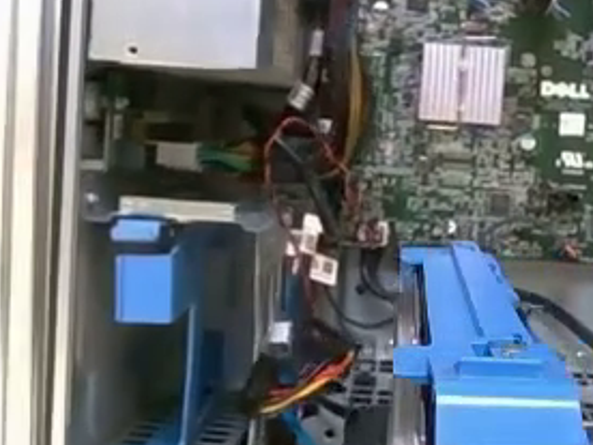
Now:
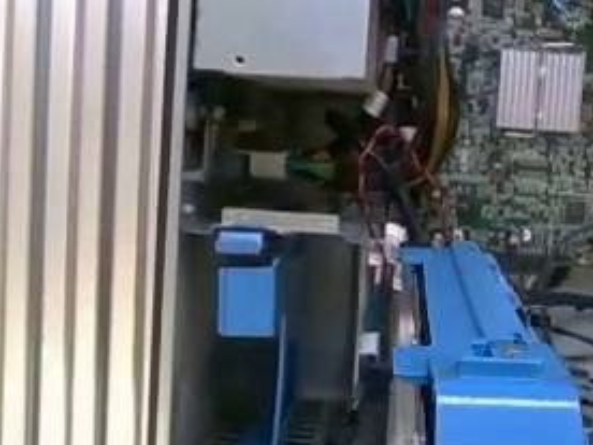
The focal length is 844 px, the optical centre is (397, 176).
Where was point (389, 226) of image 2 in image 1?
[308, 217]
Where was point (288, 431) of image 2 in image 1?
[207, 419]
